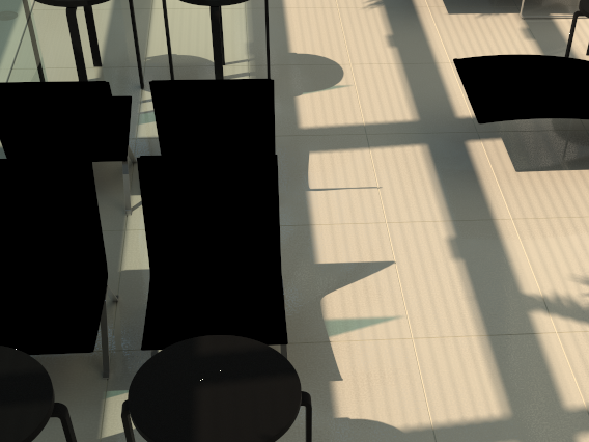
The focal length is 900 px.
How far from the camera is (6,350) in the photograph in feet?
12.3

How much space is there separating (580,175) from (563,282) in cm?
126

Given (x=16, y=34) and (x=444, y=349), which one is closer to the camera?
(x=444, y=349)

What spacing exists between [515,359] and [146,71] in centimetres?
415

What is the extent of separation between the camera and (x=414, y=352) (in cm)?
488

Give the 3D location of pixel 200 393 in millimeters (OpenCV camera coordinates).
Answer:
(-372, 669, 3529)

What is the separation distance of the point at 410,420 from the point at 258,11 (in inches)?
202

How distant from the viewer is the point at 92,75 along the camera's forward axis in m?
7.61

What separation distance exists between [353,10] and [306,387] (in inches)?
192

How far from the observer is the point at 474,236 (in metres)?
5.79

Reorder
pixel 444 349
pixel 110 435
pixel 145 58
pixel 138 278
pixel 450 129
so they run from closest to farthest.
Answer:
pixel 110 435 → pixel 444 349 → pixel 138 278 → pixel 450 129 → pixel 145 58

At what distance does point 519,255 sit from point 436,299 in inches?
28.0

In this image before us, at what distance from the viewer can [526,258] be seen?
18.4ft

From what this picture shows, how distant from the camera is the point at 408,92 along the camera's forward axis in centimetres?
741

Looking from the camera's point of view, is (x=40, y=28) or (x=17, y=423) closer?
(x=17, y=423)

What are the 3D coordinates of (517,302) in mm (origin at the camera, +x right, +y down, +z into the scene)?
(1298, 459, 5236)

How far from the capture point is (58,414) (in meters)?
3.52

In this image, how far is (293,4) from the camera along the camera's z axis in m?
8.80

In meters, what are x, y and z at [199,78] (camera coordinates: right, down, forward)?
(-0.73, -1.07, 7.58)

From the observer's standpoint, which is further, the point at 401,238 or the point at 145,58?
the point at 145,58

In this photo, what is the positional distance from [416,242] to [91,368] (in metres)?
2.16

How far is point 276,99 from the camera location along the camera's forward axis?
7308 mm

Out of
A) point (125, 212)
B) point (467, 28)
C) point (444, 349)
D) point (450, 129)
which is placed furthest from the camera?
point (467, 28)
